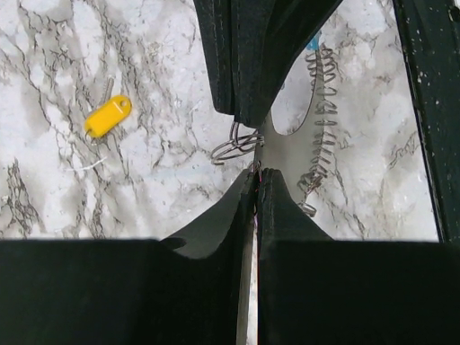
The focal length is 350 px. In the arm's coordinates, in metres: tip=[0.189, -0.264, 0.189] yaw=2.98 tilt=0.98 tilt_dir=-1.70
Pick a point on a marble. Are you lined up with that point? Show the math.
Marble: at (81, 16)
Where the gripper would land if lowered vertically: (277, 174)
Offset right in the image ≈ -0.188 m
Offset up in the image ≈ 0.151 m
Image right, in the arm's axes = (cos(yaw), sin(yaw)) = (cos(2.98), sin(2.98)) = (-0.987, 0.161)
Image up, in the arm's axes = (-sin(yaw), cos(yaw)) = (-0.161, -0.987)
Move = offset right × image right + offset up × image up = -0.188 × (-0.987, 0.161) + 0.151 × (-0.161, -0.987) = (0.161, -0.179) m
New position = tip + move = (0.189, -0.264) + (0.161, -0.179) = (0.350, -0.443) m
Length of the move = √(0.161² + (-0.179)²) = 0.241 m
Lined up (within 0.02 m)? 0.241 ≥ 0.02, so no
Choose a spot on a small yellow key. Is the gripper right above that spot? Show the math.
Small yellow key: at (117, 107)
Where the gripper would land if lowered vertically: (277, 174)
Offset right in the image ≈ -0.148 m
Offset up in the image ≈ 0.062 m
Image right, in the arm's axes = (cos(yaw), sin(yaw)) = (cos(2.98), sin(2.98)) = (-0.987, 0.161)
Image up, in the arm's axes = (-sin(yaw), cos(yaw)) = (-0.161, -0.987)
Move = offset right × image right + offset up × image up = -0.148 × (-0.987, 0.161) + 0.062 × (-0.161, -0.987) = (0.136, -0.085) m
New position = tip + move = (0.189, -0.264) + (0.136, -0.085) = (0.325, -0.349) m
Length of the move = √(0.136² + (-0.085)²) = 0.160 m
Lined up (within 0.02 m)? 0.160 ≥ 0.02, so no
